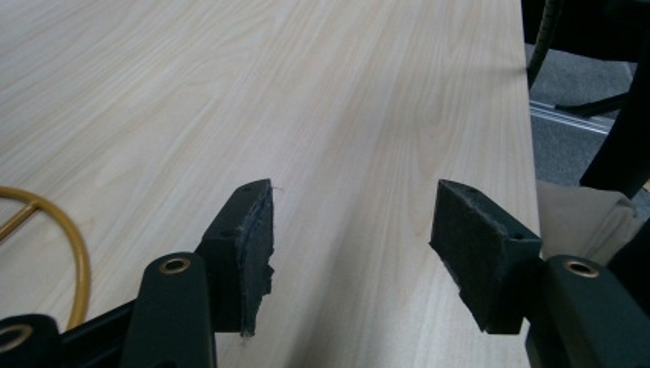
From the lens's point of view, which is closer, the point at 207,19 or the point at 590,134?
the point at 207,19

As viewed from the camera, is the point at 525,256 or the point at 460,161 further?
the point at 460,161

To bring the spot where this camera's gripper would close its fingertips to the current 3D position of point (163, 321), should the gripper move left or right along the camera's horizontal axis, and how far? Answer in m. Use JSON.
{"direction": "left", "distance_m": 0.036}

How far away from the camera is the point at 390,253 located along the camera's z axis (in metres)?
0.178

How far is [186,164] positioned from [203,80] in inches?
3.32

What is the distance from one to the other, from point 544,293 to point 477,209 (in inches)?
0.91

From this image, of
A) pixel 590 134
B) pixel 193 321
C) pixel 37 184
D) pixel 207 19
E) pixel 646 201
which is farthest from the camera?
pixel 590 134

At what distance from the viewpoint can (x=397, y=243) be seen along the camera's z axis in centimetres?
18.2

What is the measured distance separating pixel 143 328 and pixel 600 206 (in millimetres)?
410

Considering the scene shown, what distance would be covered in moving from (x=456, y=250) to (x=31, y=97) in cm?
29.1

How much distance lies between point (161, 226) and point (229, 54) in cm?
16.3

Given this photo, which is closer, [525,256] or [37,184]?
[525,256]

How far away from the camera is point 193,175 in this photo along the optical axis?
0.200 m

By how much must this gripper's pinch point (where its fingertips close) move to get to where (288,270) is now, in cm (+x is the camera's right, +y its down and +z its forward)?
(-2.8, 3.6, 5.5)

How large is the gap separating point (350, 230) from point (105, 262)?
0.126 meters

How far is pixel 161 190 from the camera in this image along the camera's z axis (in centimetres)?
19.3

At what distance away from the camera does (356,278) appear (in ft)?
0.553

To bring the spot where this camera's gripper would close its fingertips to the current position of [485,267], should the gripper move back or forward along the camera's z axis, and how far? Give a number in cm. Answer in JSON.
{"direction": "back", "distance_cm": 3.6}

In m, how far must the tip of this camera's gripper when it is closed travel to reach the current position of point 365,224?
0.077

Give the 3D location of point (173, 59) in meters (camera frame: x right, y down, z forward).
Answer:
(-0.123, -0.102, 0.269)

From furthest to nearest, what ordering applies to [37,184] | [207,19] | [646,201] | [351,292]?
[646,201] > [207,19] > [37,184] > [351,292]

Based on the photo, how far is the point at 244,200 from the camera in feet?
0.297

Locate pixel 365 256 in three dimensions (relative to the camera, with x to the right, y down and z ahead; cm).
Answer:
(2.1, 3.8, 17.6)

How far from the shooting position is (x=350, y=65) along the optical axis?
27.8cm

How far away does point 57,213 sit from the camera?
0.176m

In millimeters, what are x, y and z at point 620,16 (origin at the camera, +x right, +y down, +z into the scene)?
(279, -159, 314)

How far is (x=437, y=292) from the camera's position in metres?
0.167
